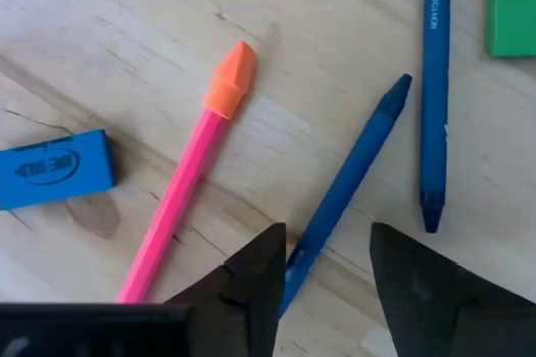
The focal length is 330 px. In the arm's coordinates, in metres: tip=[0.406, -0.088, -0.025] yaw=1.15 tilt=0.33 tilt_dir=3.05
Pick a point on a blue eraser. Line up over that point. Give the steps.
Blue eraser: at (51, 168)
Where the gripper would land: (335, 240)
Error right in the image ≈ -0.086 m
Error up in the image ≈ 0.024 m
Image right, in the arm's axes = (cos(yaw), sin(yaw)) = (cos(1.15), sin(1.15)) = (0.408, 0.913)
Image up, in the arm's axes = (-sin(yaw), cos(yaw)) = (-0.913, 0.408)
Move = error right × image right + error up × image up = -0.086 × (0.408, 0.913) + 0.024 × (-0.913, 0.408) = (-0.057, -0.069) m
Goal = tip + move = (0.406, -0.088) + (-0.057, -0.069) = (0.349, -0.157) m
Distance to move = √((-0.057)² + (-0.069)²) = 0.089 m
Lined up before moving (within 0.02 m)? 0.089 ≥ 0.02, so no
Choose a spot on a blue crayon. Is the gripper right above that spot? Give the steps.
Blue crayon: at (345, 190)
Where the gripper would land: (335, 240)
Error right in the image ≈ 0.003 m
Error up in the image ≈ 0.018 m
Image right, in the arm's axes = (cos(yaw), sin(yaw)) = (cos(1.15), sin(1.15)) = (0.408, 0.913)
Image up, in the arm's axes = (-sin(yaw), cos(yaw)) = (-0.913, 0.408)
Move = error right × image right + error up × image up = 0.003 × (0.408, 0.913) + 0.018 × (-0.913, 0.408) = (-0.015, 0.010) m
Goal = tip + move = (0.406, -0.088) + (-0.015, 0.010) = (0.391, -0.078) m
Distance to move = √((-0.015)² + 0.010²) = 0.018 m
Lined up (within 0.02 m)? 0.018 < 0.02, so yes
